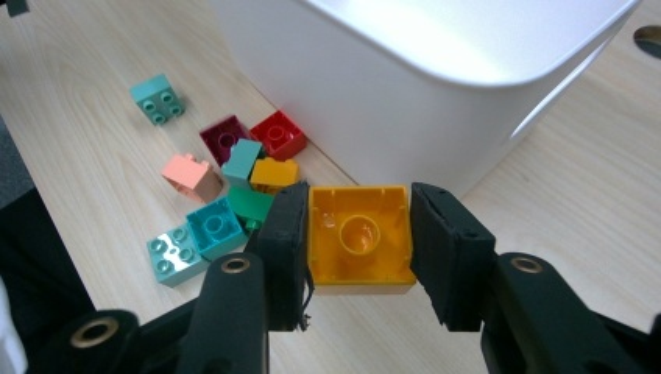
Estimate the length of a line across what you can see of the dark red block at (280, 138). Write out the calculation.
Real size ≈ 3.6 cm
Endpoints: (264, 121), (294, 153)
Apparent size = √((294 - 264)² + (153 - 121)²) = 44 px
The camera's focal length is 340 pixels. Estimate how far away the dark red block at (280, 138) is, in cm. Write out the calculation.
Distance = focal length · real size / apparent size = 340 · 3.6 / 44 = 27.8 cm
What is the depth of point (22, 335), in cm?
26.9
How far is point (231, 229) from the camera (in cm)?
23.9
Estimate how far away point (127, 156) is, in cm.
29.1
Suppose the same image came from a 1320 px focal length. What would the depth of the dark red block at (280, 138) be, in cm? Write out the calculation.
Distance = focal length · real size / apparent size = 1320 · 3.6 / 44 = 108.0 cm
